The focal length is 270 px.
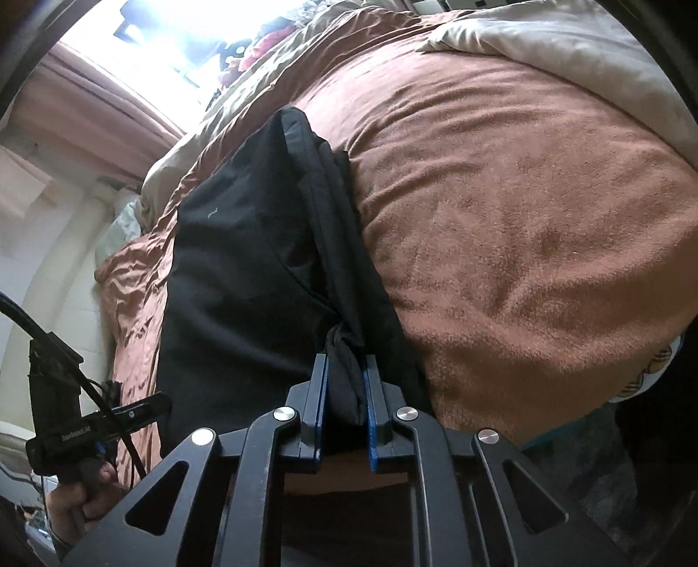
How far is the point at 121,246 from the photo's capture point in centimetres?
106.8

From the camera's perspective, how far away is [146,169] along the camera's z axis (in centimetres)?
131.3

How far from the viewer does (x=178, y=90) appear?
1.523 m

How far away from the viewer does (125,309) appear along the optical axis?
2.962 ft

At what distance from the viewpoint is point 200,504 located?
4.4 cm

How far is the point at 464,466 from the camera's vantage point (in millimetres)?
62

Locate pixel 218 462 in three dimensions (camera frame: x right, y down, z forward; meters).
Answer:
(-0.036, 0.045, 0.060)

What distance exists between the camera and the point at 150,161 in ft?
4.232

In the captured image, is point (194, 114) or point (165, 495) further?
point (194, 114)

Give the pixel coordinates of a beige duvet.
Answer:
(567,57)

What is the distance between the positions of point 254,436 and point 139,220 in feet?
5.139

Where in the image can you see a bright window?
(155,39)

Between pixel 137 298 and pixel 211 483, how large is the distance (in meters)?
1.162

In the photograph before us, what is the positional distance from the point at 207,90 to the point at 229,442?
2.496 meters

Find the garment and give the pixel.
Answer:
(244,271)

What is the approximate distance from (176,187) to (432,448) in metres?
1.395

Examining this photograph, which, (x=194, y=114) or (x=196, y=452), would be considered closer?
(x=196, y=452)

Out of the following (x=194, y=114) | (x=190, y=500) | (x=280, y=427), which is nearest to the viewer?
(x=190, y=500)

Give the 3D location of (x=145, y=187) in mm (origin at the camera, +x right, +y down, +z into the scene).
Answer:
(-1057, -569, 1076)

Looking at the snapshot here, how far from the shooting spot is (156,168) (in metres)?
1.045
